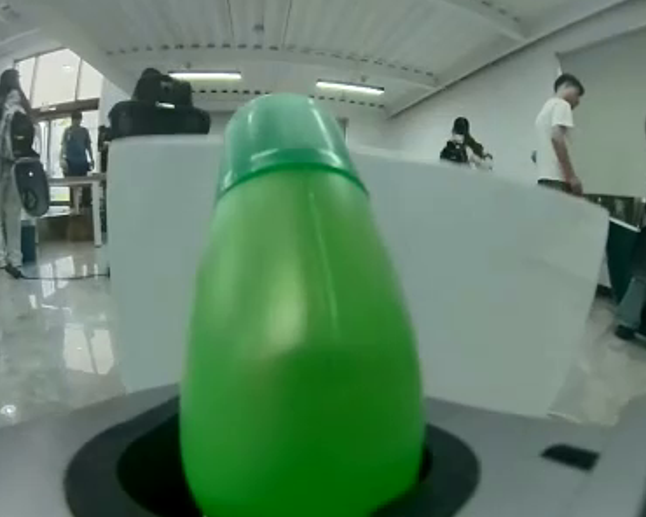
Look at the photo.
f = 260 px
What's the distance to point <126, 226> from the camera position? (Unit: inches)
About 6.5 in
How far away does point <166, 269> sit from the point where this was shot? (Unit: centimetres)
About 18.0 cm
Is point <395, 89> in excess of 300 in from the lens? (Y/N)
N
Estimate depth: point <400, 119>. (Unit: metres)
About 5.200 m
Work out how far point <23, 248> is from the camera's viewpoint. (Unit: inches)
About 52.8 in
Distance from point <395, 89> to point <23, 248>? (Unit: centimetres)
About 595.1 cm
